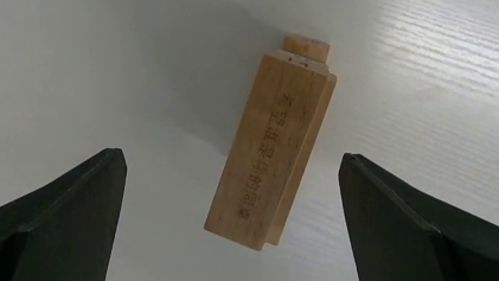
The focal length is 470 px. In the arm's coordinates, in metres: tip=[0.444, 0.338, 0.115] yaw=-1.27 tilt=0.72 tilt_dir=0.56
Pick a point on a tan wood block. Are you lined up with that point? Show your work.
Tan wood block: pixel (290, 87)
Spot straight below the gripper: (243, 140)
Error right in the picture ≈ 0.017 m
Error up in the picture ≈ 0.021 m
Picture right, in the arm's axes = (cos(yaw), sin(yaw)) = (cos(-1.27), sin(-1.27)) = (0.296, -0.955)
Picture up, in the arm's axes = (-sin(yaw), cos(yaw)) = (0.955, 0.296)
Move = error right * picture right + error up * picture up = 0.017 * (0.296, -0.955) + 0.021 * (0.955, 0.296) = (0.025, -0.010) m
Goal = tip + move = (0.444, 0.338) + (0.025, -0.010) = (0.469, 0.328) m
Length of the move = sqrt(0.025^2 + (-0.010)^2) = 0.027 m
Lined up (within 0.02 m)? 0.027 >= 0.02, so no
